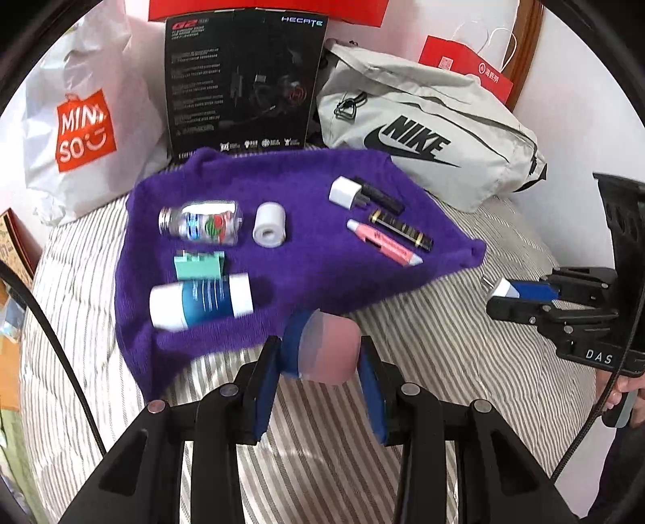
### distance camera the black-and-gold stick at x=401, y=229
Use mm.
Estimated at 263 mm.

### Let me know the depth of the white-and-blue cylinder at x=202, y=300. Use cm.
That's 15.1 cm.

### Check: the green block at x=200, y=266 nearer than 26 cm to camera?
yes

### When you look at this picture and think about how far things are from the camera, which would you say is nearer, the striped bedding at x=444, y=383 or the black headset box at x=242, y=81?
The striped bedding sits closer.

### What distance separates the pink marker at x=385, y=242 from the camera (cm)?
The depth is 24.3 cm.

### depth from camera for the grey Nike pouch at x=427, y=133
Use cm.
28.1 cm, roughly.

